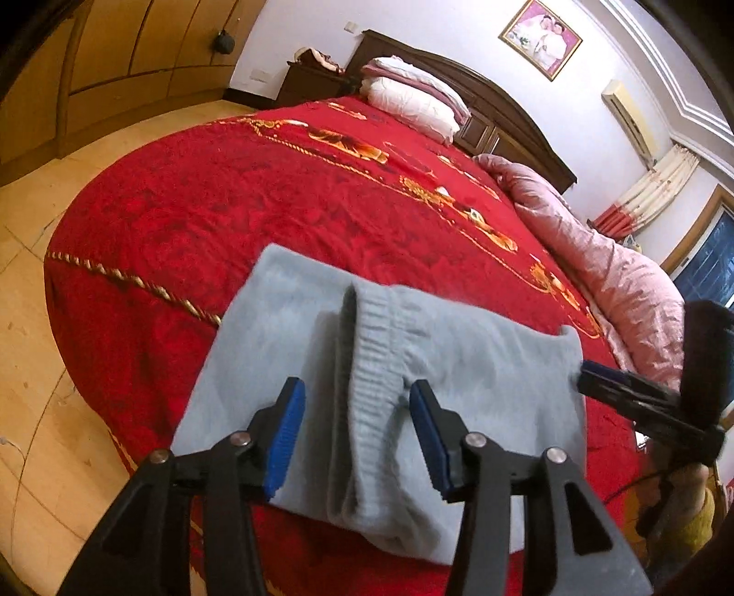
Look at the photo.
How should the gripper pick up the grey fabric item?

Pinch a raised fold and lift gently

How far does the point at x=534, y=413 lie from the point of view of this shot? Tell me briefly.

About 0.165 m from the camera.

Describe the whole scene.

A bedroom is seen from just above the foot of a bed with a red, gold-trimmed cover, and a folded grey piece of fabric lies in front of the black gripper fingers. Pillows rest against a dark wooden headboard, with a framed portrait on the wall above and a pink quilt along the right side. Wooden cabinets stand at the left on a tan tiled floor, and part of another black device with a hand near it shows at the right edge.

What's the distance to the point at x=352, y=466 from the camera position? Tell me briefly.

0.111 m.

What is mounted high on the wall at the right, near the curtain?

A white air conditioner

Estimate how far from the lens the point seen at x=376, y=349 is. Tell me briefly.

Estimated at 0.132 m.

